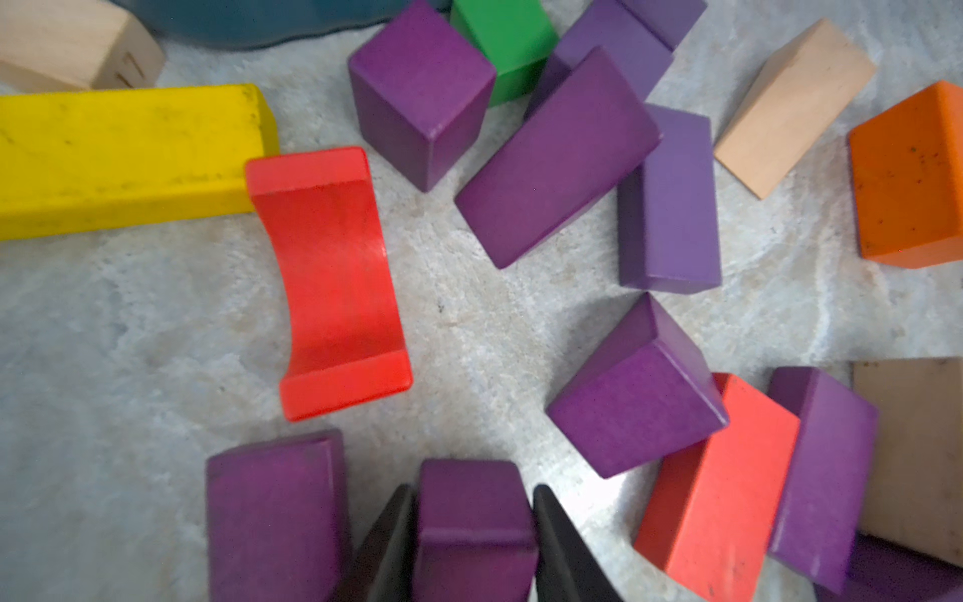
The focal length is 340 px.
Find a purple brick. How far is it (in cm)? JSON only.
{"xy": [474, 541], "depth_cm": 7.5}
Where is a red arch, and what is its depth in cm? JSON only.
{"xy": [332, 282], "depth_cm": 9.2}
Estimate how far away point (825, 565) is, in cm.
10.2
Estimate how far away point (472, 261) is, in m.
0.11
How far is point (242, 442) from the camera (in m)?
0.09
